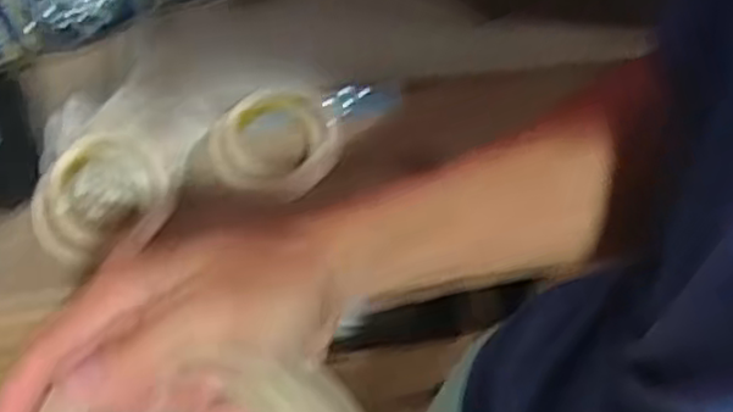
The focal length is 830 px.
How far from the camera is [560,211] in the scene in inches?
15.92

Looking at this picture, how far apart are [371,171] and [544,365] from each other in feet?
0.79

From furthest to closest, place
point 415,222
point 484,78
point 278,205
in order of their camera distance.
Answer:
point 484,78 → point 278,205 → point 415,222

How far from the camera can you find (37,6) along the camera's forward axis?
0.77m

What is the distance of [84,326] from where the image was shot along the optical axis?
1.020 feet

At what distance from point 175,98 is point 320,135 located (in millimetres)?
139

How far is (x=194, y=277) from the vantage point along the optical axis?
317 mm

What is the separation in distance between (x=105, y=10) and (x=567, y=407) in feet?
1.83

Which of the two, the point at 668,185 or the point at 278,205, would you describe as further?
the point at 278,205

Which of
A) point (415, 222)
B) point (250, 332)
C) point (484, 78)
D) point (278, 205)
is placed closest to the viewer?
point (250, 332)

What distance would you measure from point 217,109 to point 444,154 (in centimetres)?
21.2

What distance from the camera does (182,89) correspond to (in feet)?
2.43

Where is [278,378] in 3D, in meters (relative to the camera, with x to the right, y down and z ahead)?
(-0.035, 0.068, 0.333)

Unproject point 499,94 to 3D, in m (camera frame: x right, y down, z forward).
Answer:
(0.119, -0.101, 0.762)

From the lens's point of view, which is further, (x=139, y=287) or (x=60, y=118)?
(x=60, y=118)

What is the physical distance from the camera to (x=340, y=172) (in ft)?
2.34

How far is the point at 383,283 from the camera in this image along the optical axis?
0.37 metres

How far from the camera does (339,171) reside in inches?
28.05

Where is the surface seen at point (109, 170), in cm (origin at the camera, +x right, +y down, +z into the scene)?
(-21.4, -2.9, 67.2)

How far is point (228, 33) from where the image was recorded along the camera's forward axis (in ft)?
2.45

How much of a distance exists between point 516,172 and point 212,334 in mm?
166

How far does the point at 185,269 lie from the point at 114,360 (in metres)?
0.04

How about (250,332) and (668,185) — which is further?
(668,185)
